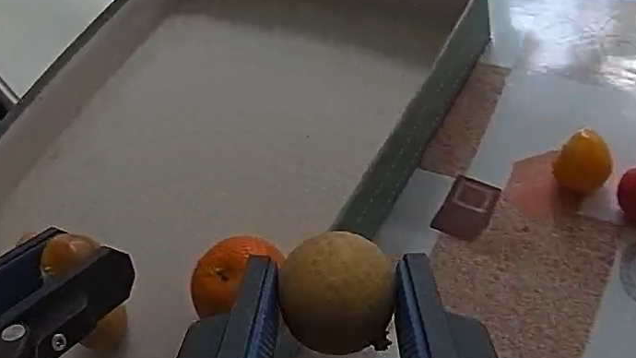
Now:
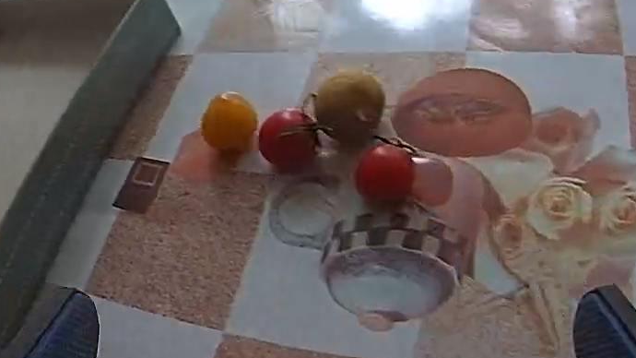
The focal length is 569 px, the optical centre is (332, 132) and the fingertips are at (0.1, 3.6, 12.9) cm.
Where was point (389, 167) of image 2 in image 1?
out of view
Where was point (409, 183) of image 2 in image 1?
out of view
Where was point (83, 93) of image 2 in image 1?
[422, 95]
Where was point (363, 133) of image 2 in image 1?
out of view
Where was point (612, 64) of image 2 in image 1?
out of view
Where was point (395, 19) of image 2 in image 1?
out of view
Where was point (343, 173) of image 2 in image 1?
out of view
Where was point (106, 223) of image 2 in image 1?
[422, 245]
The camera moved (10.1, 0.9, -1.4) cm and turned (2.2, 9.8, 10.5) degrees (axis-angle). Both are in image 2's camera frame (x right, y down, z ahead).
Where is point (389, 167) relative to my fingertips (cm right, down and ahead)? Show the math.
Match in image 1: out of view, so can't triangulate
Estimated depth ≈ 18.6 cm
Right of the camera = (x − centre x) × depth ÷ focal length = (389 − 332) × 18.6 ÷ 569 = 1.9 cm
Down from the camera = (y − centre y) × depth ÷ focal length = (167 − 132) × 18.6 ÷ 569 = 1.1 cm
From the fingertips = (right, down, depth) − fingertips = (1.9, 1.1, 18.6) − (0.1, 3.6, 12.9) = (1.8, -2.5, 5.7) cm
Would the fingertips close on that exact spot? no
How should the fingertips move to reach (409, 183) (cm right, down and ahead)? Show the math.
Match in image 1: out of view, so can't triangulate
Estimated depth ≈ 18.7 cm
Right of the camera = (x − centre x) × depth ÷ focal length = (409 − 332) × 18.7 ÷ 569 = 2.5 cm
Down from the camera = (y − centre y) × depth ÷ focal length = (183 − 132) × 18.7 ÷ 569 = 1.7 cm
From the fingertips = (right, down, depth) − fingertips = (2.5, 1.7, 18.7) − (0.1, 3.6, 12.9) = (2.4, -1.9, 5.8) cm
Would the fingertips close on that exact spot? no
